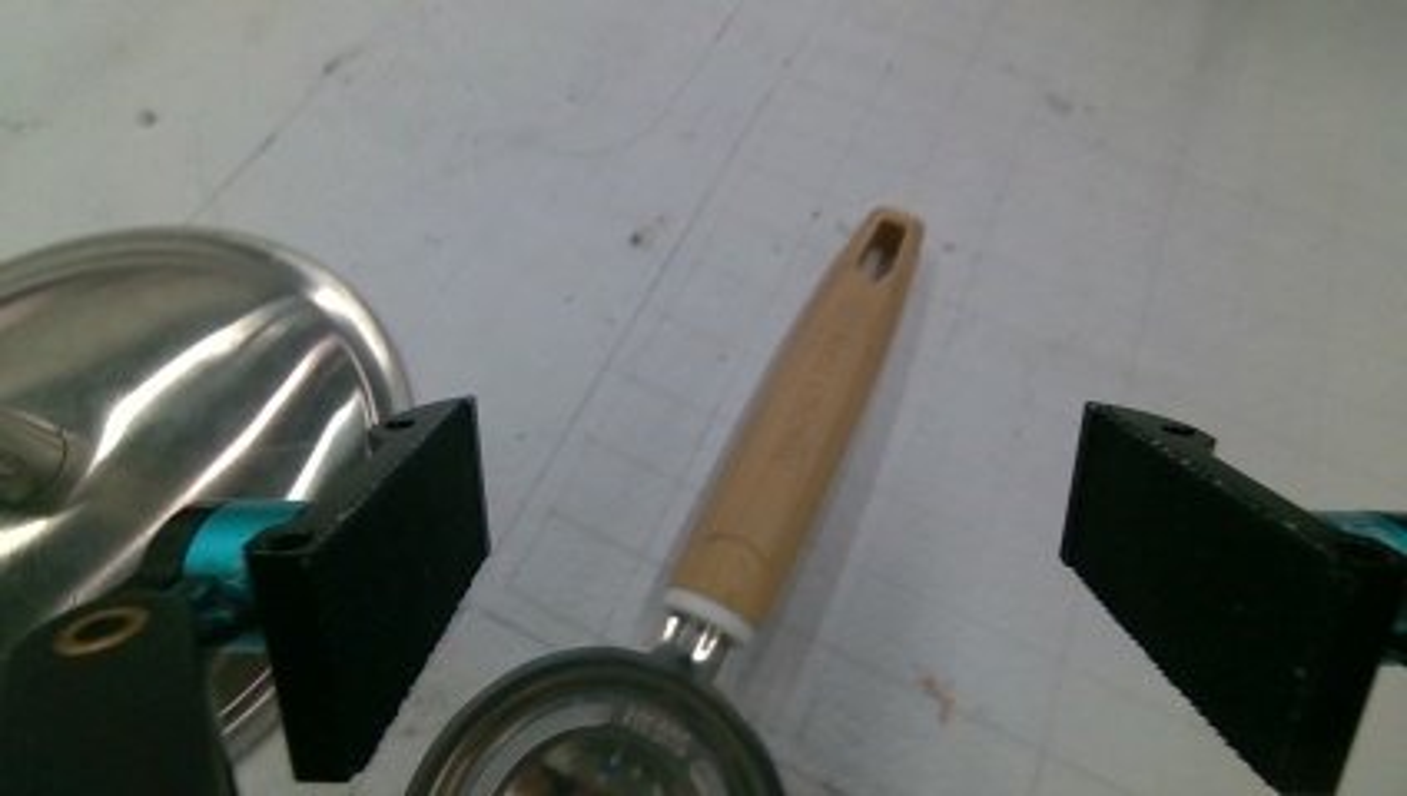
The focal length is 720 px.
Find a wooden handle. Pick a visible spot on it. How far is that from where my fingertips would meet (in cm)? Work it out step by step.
Where the fingertips would meet: pixel (765, 445), depth: about 11.4 cm
Wooden handle: pixel (764, 502), depth: about 15.1 cm
Ahead = object depth - fingertip depth = 15.1 - 11.4 = 3.7 cm
Right of the fingertips: about 0.3 cm
Down from the fingertips: about 1.4 cm
Straight-line distance = sqrt(ahead^2 + right^2 + down^2) = sqrt(3.7^2 + 0.3^2 + 1.4^2) = 4.0 cm
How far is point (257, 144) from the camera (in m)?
0.211
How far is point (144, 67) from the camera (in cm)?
22.2
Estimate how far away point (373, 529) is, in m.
0.071
